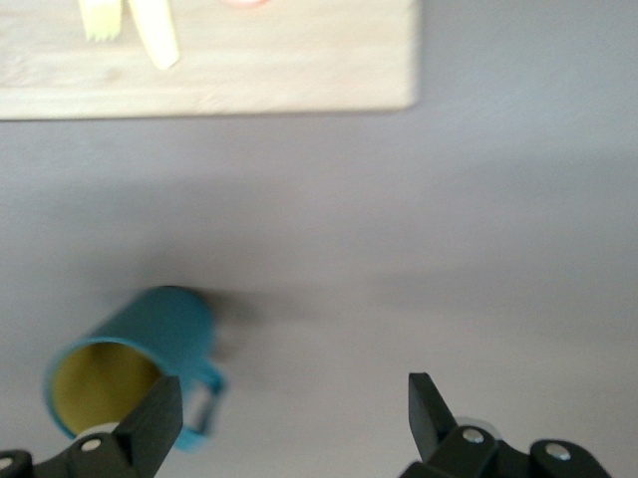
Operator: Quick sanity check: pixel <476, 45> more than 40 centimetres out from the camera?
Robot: No.
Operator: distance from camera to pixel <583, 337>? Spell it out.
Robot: Thirty-three centimetres.
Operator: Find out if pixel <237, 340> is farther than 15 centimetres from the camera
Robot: Yes.
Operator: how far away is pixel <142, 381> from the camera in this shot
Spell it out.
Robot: Twenty-nine centimetres.
